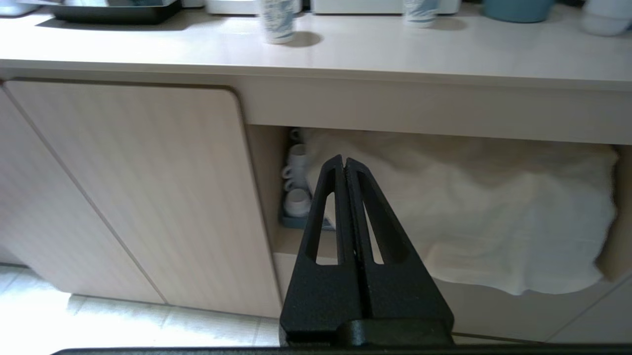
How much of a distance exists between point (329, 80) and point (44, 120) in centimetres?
52.5

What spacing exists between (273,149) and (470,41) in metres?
0.441

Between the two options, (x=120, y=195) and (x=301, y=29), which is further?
(x=120, y=195)

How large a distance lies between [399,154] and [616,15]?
1.402 ft

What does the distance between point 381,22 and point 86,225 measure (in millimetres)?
840

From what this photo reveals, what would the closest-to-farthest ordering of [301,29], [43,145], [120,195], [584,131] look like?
1. [584,131]
2. [301,29]
3. [43,145]
4. [120,195]

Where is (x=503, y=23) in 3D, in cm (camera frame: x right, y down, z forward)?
(34.1, -28.8, 58.6)

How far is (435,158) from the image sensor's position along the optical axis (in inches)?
28.99

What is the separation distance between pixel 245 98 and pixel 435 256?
57.6 cm

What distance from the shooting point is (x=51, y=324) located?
111.0cm

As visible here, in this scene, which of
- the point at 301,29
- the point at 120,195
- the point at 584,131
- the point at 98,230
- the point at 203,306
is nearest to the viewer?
the point at 584,131

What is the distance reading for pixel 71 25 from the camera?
0.623 meters

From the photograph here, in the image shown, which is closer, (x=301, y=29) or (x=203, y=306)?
(x=301, y=29)

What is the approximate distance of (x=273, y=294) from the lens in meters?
0.929

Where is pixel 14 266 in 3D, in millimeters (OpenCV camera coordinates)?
(-1192, 340, 1268)

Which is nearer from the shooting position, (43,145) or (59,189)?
(43,145)

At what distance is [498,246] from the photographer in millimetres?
745

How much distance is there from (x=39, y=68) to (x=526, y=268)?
103.0cm

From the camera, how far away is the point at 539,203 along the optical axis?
70.4cm

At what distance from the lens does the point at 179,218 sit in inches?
28.99

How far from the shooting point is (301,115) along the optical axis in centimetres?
52.0

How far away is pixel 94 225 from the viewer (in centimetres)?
80.7

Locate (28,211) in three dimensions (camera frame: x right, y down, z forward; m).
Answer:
(-0.729, 0.078, 0.811)
